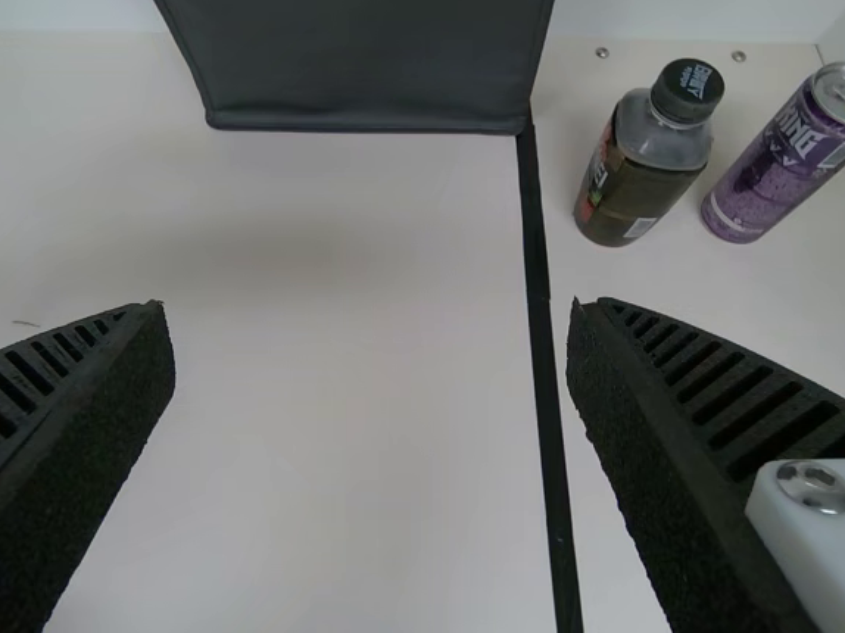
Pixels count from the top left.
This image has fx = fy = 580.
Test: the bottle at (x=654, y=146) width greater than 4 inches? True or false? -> False.
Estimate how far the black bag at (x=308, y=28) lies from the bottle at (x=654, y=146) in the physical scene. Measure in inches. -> 10.7 inches.
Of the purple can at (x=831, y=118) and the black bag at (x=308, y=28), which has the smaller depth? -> The purple can.
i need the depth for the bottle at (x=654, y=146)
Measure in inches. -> 15.0 inches.
